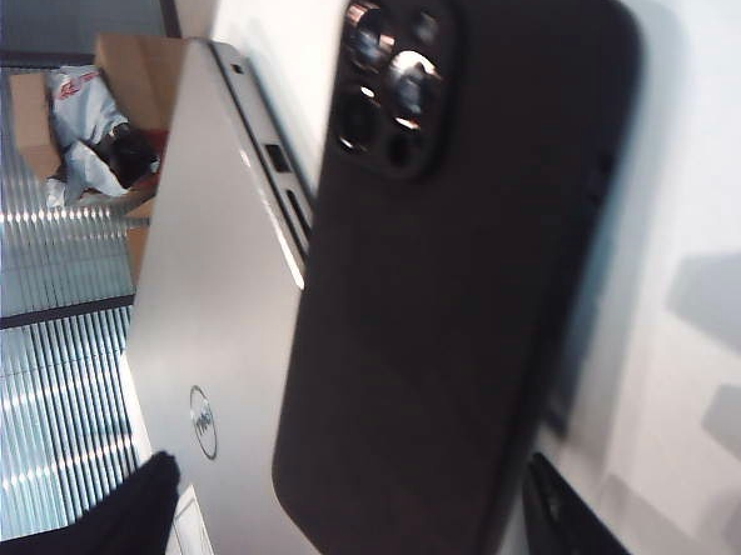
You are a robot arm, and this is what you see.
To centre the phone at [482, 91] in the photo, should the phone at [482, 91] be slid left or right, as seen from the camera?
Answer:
left
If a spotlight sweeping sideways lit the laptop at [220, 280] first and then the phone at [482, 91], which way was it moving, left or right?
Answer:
right
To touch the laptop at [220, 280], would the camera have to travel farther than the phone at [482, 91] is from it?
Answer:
yes
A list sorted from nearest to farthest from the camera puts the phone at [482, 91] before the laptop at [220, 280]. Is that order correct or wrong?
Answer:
correct
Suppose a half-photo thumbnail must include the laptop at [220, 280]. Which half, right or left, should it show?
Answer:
left
